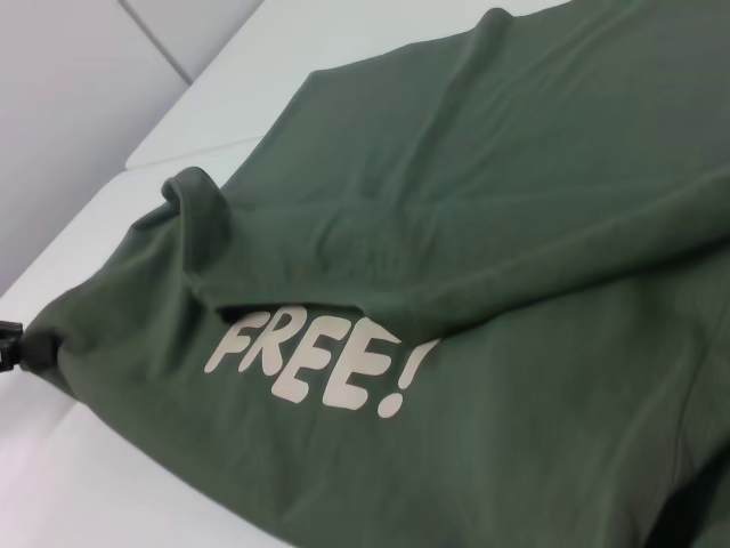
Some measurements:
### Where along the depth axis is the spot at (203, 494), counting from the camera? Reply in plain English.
The depth is 0.346m.

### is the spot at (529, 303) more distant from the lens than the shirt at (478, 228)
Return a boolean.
false

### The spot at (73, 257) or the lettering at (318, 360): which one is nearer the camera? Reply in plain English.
The lettering at (318, 360) is closer to the camera.

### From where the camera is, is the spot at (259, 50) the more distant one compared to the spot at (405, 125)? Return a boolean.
true

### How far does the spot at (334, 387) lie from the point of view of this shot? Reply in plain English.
It's roughly 0.341m from the lens.

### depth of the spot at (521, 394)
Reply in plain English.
Roughly 0.268m.

